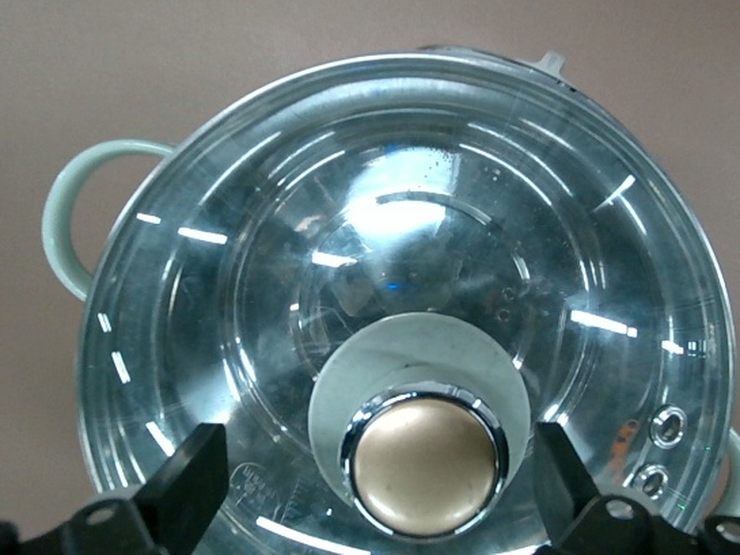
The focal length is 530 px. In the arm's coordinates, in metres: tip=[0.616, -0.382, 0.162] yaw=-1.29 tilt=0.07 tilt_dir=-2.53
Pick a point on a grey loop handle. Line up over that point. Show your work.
Grey loop handle: pixel (64, 262)
Going straight down, the gripper lands at: (381, 434)
Gap right in the image ≈ -0.128 m
Gap up in the image ≈ 0.046 m
Image right, in the arm's axes = (cos(yaw), sin(yaw)) = (cos(-1.29), sin(-1.29)) = (0.277, -0.961)
Image up, in the arm's axes = (-sin(yaw), cos(yaw)) = (0.961, 0.277)
Move = gap right × image right + gap up × image up = -0.128 × (0.277, -0.961) + 0.046 × (0.961, 0.277) = (0.009, 0.136) m
Goal = tip + move = (0.616, -0.382) + (0.009, 0.136) = (0.625, -0.246) m
Length of the move = √(0.009² + 0.136²) = 0.136 m
Lined up already (within 0.02 m)? 0.136 ≥ 0.02, so no
